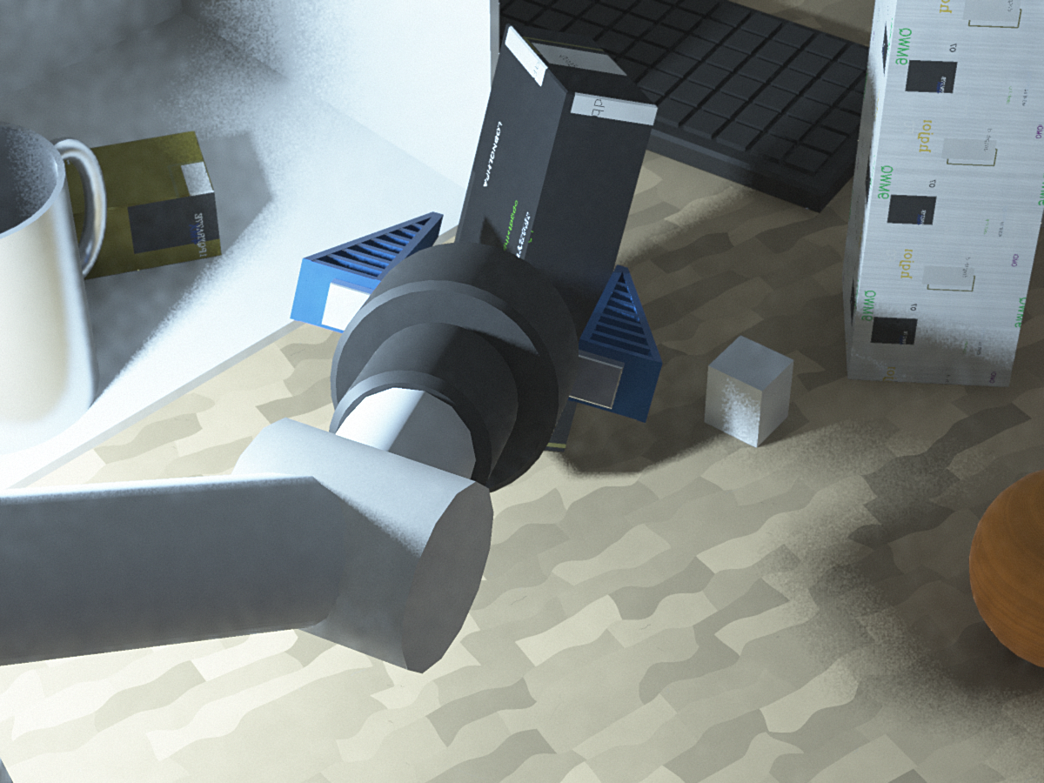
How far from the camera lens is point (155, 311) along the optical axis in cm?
101.5

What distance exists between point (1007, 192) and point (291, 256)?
0.337 meters

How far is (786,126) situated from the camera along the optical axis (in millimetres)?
1105

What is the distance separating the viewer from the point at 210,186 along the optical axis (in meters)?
1.021

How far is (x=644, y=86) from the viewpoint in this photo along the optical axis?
113.1cm

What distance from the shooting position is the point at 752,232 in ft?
3.504

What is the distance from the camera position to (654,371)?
791 mm

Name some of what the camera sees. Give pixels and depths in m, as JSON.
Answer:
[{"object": "block", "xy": [748, 391], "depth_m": 0.939}]

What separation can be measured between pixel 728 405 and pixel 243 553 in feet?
1.330

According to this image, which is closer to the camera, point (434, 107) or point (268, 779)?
point (268, 779)

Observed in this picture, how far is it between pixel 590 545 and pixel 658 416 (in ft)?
0.277

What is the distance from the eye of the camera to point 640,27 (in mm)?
1172

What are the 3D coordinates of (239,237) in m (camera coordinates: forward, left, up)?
(1.056, 0.135, 0.074)

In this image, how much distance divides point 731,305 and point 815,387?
66 mm

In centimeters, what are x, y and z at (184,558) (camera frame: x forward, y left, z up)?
(56.9, 8.7, -4.3)

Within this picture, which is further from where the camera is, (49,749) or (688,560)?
(688,560)

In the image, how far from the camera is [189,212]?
1.023 meters
